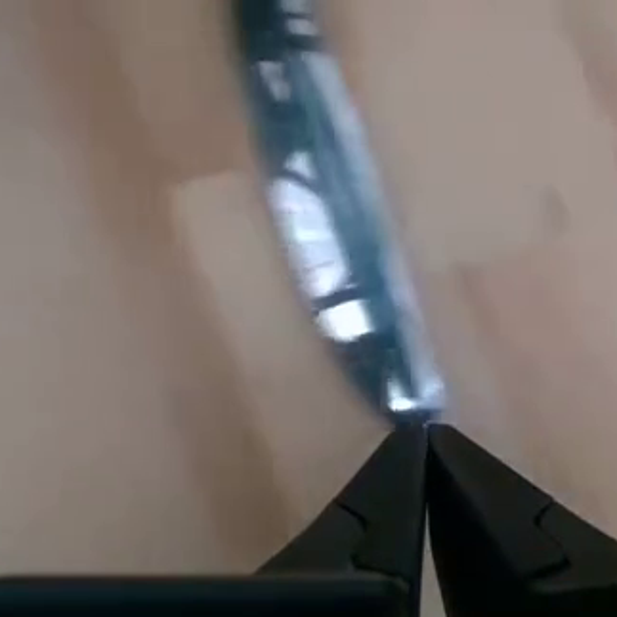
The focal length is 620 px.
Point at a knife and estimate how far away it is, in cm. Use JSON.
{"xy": [325, 249], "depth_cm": 12.2}
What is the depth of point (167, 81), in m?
0.121
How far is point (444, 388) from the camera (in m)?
0.122
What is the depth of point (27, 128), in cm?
11.7
